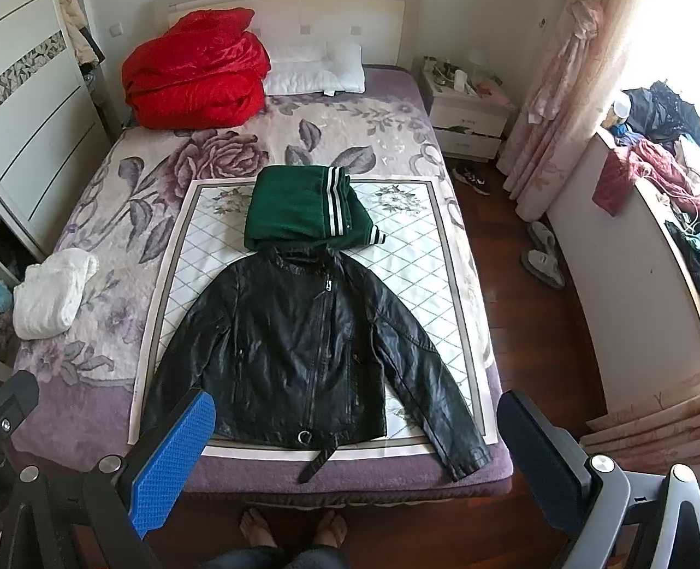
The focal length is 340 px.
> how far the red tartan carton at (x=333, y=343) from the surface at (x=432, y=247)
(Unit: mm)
I can't spot any red tartan carton.
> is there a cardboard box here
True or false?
False
